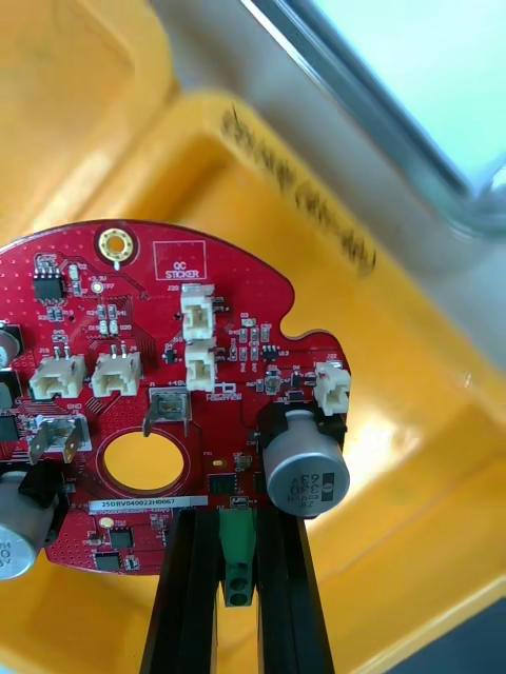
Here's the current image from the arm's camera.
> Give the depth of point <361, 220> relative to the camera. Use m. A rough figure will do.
I'd say 0.23 m.
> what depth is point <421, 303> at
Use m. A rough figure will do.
The depth is 0.18 m.
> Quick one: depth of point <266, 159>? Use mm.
Maybe 163 mm.
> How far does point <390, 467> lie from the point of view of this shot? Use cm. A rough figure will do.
About 29 cm.
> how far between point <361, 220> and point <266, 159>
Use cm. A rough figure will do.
They're about 9 cm apart.
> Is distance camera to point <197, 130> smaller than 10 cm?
No
